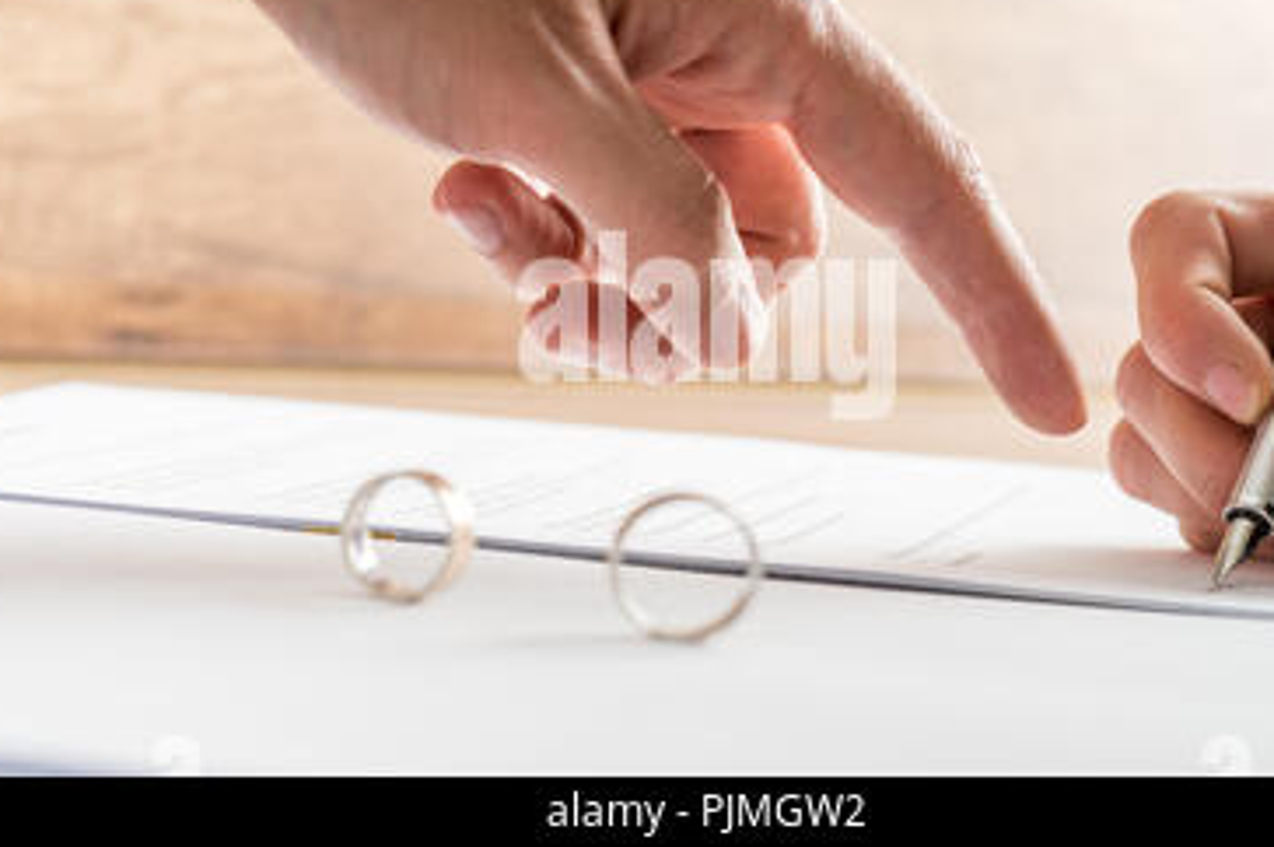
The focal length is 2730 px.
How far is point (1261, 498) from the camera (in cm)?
40.6
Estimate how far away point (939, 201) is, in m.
0.489
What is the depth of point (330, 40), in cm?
44.7
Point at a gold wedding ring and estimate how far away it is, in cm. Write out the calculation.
Location: (684, 628)
Opposite edges: (610, 575), (764, 568)
Size in pixels = sqrt((764 - 610)^2 + (575 - 568)^2) = 154 px
Physical size: about 2.0 cm
Distance = focal length * physical size / size in pixels = 2730 * 2.0 / 154 = 35.5 cm
